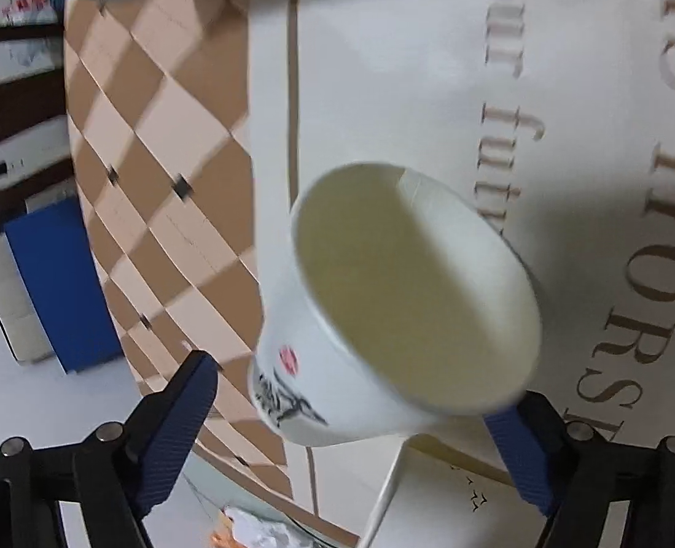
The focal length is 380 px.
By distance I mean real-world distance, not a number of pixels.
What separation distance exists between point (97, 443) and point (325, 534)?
0.314 meters

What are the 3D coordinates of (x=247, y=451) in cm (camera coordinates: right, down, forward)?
(-7.2, 14.5, 27.8)

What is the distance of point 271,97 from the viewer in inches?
4.97

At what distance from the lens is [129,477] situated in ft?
0.207

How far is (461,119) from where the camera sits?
0.097 meters

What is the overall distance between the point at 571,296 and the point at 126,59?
0.772 feet

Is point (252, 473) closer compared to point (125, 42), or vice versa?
point (125, 42)

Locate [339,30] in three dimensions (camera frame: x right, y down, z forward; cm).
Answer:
(0.1, -7.7, 10.2)

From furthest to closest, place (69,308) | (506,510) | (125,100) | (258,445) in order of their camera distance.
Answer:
(69,308), (258,445), (125,100), (506,510)

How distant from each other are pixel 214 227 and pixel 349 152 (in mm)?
84

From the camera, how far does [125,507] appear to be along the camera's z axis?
5.2 centimetres

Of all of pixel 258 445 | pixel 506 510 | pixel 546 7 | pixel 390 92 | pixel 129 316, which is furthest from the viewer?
pixel 129 316

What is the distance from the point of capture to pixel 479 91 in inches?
3.57

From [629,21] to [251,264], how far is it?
0.562ft

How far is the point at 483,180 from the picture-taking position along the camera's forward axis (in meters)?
0.102

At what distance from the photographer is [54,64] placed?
46.83 inches

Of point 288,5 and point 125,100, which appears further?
point 125,100

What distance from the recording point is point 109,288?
0.954ft

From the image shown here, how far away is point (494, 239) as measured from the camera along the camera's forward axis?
106mm

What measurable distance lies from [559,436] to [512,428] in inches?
0.52

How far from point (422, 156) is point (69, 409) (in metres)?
1.043

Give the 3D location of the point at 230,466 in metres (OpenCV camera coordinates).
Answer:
(-0.103, 0.188, 0.324)

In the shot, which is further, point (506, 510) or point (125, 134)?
point (125, 134)
